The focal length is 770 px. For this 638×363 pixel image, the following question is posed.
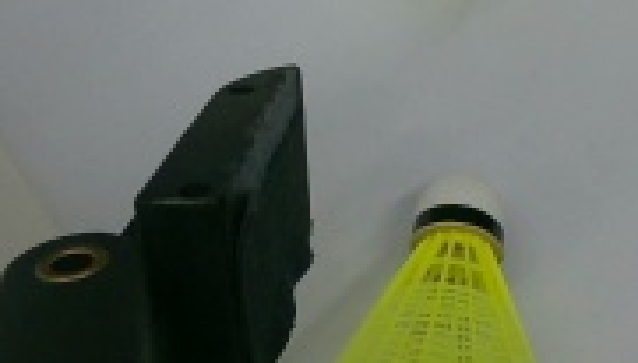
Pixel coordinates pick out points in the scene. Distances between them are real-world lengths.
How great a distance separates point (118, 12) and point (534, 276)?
0.543ft

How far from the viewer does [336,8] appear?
0.889 feet

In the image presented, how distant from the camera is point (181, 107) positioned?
25.9 cm

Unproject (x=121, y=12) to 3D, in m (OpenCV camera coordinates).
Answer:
(-0.066, -0.058, 0.273)

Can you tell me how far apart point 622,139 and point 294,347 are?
128mm

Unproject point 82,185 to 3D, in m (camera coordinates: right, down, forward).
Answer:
(-0.072, 0.001, 0.251)

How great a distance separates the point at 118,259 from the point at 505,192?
18.4 cm

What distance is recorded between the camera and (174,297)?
0.08 m

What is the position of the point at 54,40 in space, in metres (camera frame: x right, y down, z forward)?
(-0.086, -0.047, 0.269)

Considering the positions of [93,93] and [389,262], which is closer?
[389,262]

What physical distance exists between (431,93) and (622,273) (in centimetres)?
8.6

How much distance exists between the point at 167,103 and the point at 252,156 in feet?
0.59

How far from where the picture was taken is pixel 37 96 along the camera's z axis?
262 millimetres

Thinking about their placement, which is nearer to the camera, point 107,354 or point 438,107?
point 107,354

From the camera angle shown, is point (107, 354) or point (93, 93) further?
point (93, 93)

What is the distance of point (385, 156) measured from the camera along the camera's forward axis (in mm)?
250

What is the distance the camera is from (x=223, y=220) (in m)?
0.08

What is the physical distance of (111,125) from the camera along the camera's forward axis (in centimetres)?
25.8

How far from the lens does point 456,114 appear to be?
0.836 ft

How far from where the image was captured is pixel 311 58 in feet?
0.87

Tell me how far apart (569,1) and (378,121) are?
0.09m

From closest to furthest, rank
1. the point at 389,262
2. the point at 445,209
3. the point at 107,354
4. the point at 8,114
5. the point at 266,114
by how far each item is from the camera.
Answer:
1. the point at 107,354
2. the point at 266,114
3. the point at 445,209
4. the point at 389,262
5. the point at 8,114

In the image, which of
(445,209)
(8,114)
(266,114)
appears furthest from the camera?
(8,114)
